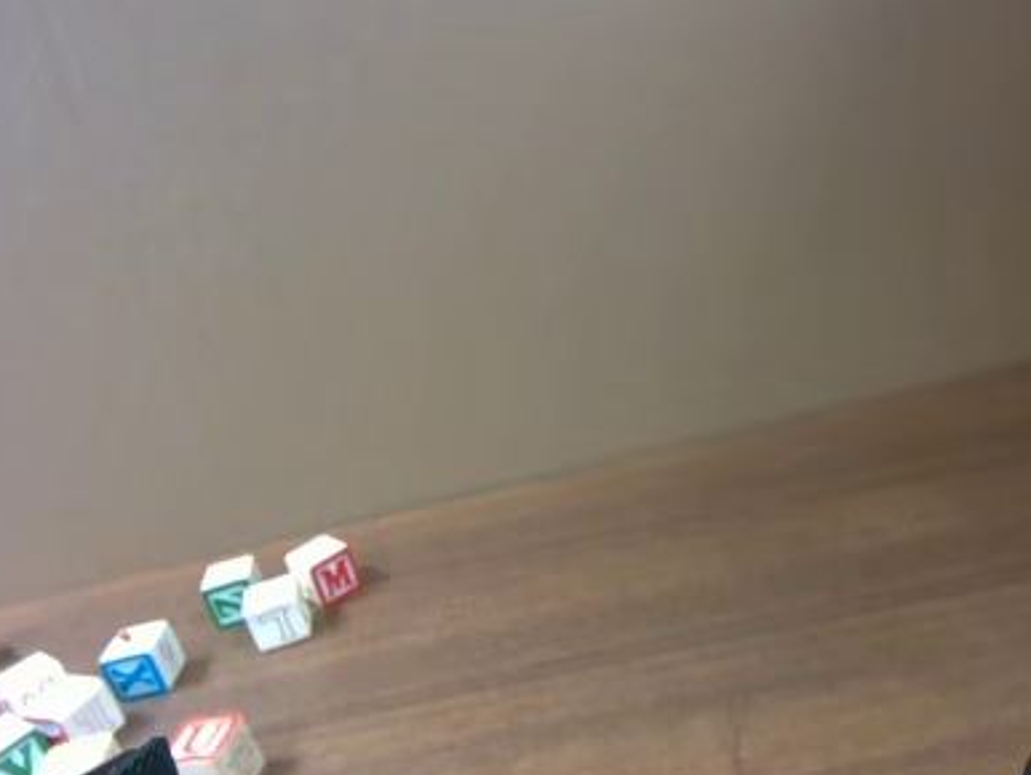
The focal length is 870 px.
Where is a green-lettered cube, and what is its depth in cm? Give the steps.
Location: (233, 573)
Opposite edges: (213, 622), (240, 557)
Span in pixels = sqrt((240 - 213)**2 + (622 - 557)**2) = 70 px
Actual span ~ 4.2 cm
Distance from the camera = focal length * actual span / span in pixels = 870 * 4.2 / 70 = 52.2 cm
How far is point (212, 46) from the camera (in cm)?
50.5
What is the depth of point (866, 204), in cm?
57.9
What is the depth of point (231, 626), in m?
0.538
